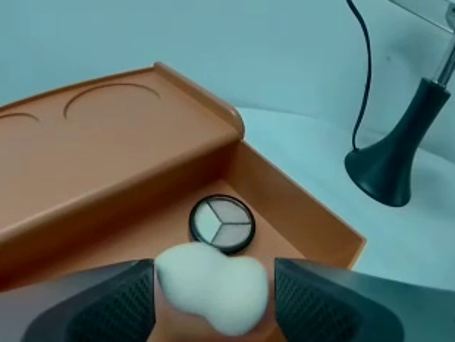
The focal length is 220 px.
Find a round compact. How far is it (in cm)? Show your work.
Location: (223, 220)
Opposite edges: (193, 209), (253, 236)
Size in pixels = sqrt((253 - 193)**2 + (236 - 209)**2) = 66 px
Actual size ~ 4.9 cm
Depth = focal length * actual size / size in pixels = 220 * 4.9 / 66 = 16.3 cm
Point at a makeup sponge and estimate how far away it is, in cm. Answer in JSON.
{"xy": [213, 288], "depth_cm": 8.7}
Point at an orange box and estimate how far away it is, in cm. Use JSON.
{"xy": [325, 220], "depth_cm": 13.8}
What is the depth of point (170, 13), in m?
0.27
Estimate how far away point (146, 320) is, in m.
0.08
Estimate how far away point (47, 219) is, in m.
0.10
